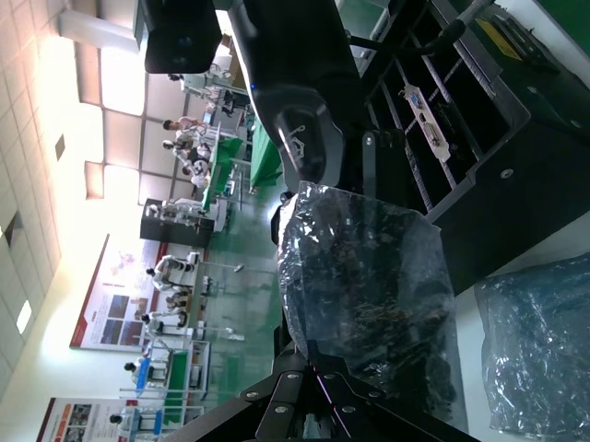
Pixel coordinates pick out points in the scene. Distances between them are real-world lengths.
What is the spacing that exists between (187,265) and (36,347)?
13.606 feet

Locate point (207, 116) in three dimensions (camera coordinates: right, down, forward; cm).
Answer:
(-145.8, -177.4, 622.7)

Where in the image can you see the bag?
(363, 284)

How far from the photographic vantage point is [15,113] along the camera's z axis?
4.82 metres

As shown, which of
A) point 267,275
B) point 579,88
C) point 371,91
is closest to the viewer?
point 579,88

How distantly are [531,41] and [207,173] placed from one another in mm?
5834

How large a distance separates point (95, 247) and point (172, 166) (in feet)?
8.14

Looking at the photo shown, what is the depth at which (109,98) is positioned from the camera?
651.8 cm

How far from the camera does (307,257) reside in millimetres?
169

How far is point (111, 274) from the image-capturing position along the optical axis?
773.5 centimetres

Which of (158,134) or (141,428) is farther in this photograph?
(158,134)

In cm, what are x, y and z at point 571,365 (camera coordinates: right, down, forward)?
(26.1, 13.7, 33.5)

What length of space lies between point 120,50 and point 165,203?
261.8cm

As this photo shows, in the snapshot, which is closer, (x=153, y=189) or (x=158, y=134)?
(x=158, y=134)

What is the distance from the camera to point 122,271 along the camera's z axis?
309.30 inches

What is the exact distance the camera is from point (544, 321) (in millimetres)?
367

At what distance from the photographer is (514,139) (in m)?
0.28

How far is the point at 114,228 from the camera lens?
8.26 m
